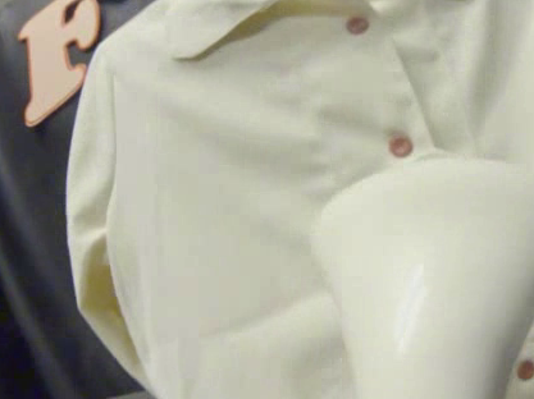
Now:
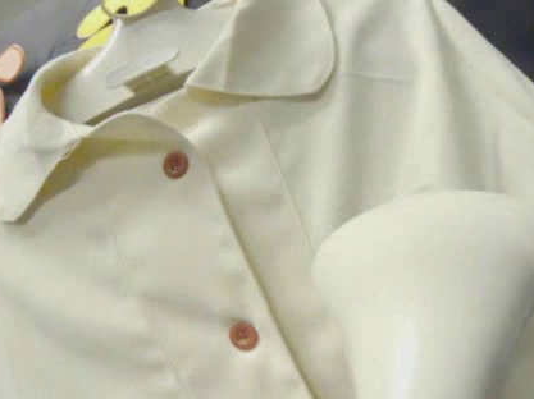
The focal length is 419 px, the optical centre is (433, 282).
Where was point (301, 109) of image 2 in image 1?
[453, 3]
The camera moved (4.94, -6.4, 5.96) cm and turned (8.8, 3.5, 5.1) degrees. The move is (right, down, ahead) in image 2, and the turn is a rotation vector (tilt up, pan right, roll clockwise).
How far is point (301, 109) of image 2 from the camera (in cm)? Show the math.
Same point in image 1: (453, 3)
Lens distortion: too large to triangulate
Estimated depth ≈ 18.5 cm
